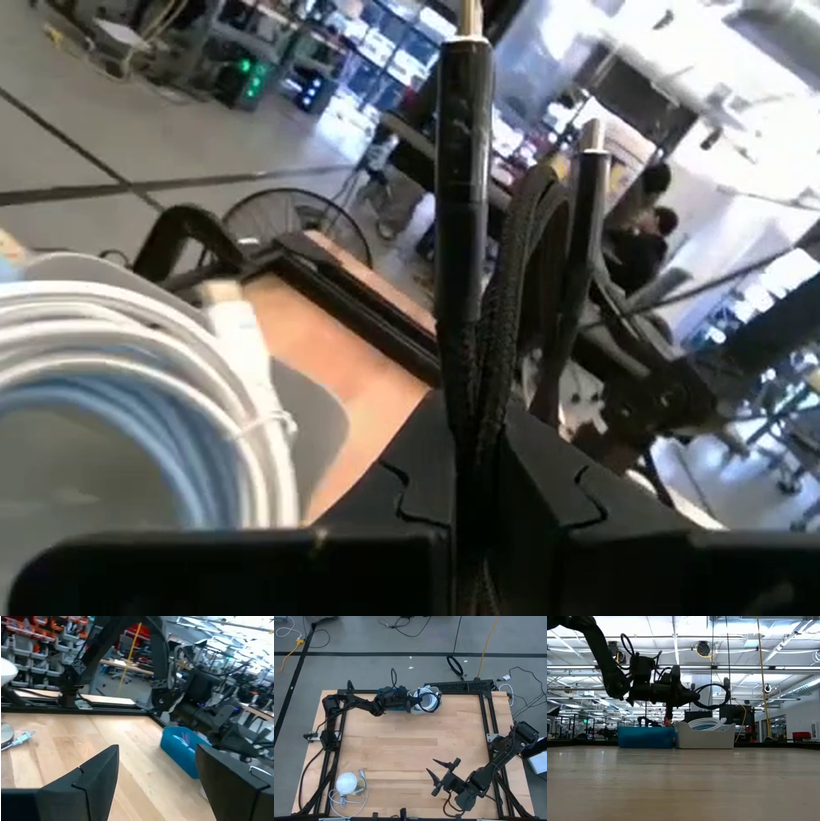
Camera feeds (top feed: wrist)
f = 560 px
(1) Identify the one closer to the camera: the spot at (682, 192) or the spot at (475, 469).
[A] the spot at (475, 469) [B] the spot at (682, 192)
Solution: [A] the spot at (475, 469)
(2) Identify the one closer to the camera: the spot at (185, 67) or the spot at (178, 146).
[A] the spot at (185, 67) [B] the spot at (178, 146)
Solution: [B] the spot at (178, 146)
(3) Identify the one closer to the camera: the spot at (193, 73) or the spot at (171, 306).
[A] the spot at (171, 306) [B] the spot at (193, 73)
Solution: [A] the spot at (171, 306)
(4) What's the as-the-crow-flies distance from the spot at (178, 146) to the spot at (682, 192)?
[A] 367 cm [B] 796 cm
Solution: [A] 367 cm
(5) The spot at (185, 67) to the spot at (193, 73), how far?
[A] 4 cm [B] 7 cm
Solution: [B] 7 cm
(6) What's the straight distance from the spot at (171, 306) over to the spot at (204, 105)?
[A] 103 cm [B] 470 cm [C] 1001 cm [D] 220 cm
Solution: [B] 470 cm
